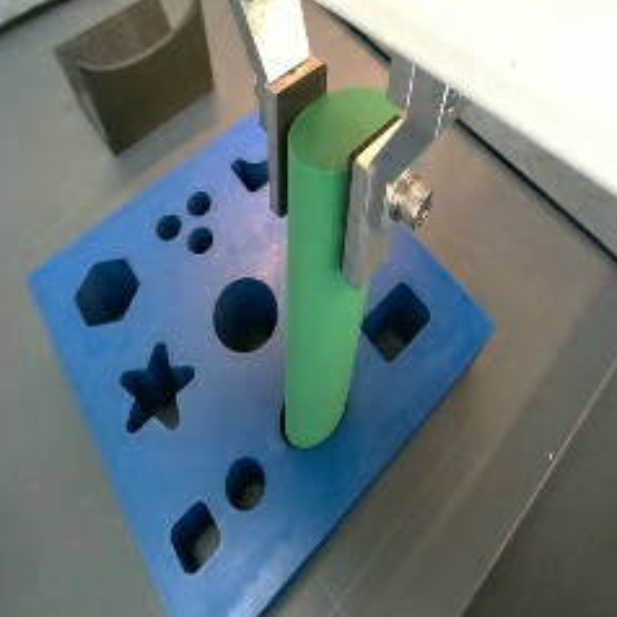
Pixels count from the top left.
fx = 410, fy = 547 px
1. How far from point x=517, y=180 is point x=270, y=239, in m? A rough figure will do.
approx. 0.25 meters
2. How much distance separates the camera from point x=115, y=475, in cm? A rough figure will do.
approx. 23 centimeters
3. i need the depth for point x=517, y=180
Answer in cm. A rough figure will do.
approx. 38 centimeters
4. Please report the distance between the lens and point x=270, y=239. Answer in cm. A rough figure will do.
approx. 29 centimeters
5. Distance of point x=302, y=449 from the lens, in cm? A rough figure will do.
approx. 24 centimeters
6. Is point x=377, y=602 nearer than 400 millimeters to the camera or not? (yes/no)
yes
